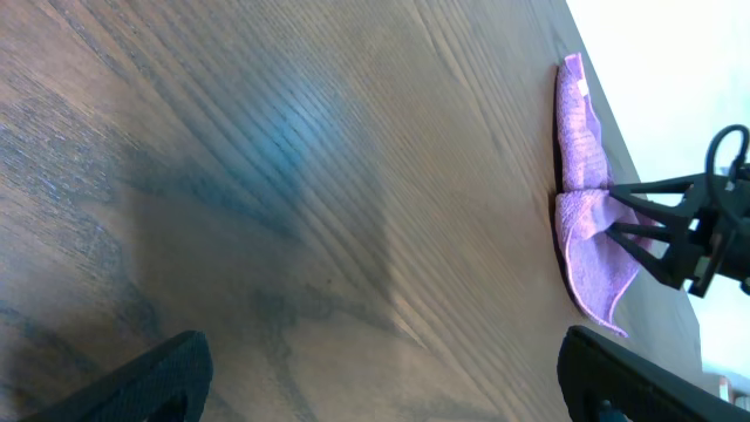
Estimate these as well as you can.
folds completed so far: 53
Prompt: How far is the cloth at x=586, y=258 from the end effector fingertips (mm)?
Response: Approx. 389 mm.

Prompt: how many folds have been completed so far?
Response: 53 folds

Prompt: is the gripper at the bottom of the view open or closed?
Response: it's open, with a wide gap between its two black fingers.

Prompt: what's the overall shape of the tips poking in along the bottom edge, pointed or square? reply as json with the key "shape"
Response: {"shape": "pointed"}

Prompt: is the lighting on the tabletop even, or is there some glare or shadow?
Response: it's uneven, with a bluish reflection and some darker shadowy patches on the wood.

